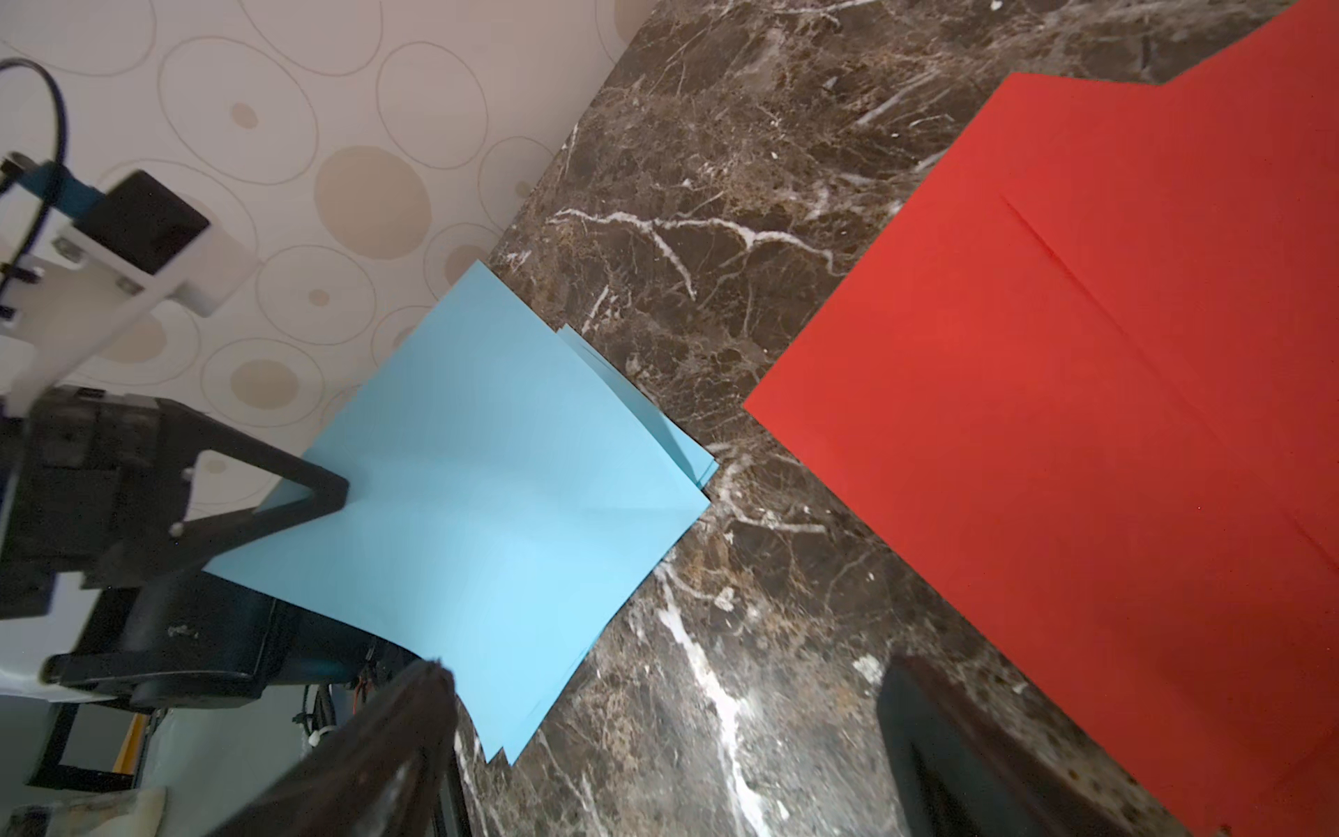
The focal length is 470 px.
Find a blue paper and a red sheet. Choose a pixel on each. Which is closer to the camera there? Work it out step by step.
Blue paper: pixel (518, 507), depth ≈ 25.4 cm
Red sheet: pixel (969, 402), depth ≈ 18.0 cm
Comparison: 18.0 < 25.4
Answer: red sheet
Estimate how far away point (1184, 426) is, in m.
0.143
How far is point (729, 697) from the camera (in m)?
0.196
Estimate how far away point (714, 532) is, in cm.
22.6
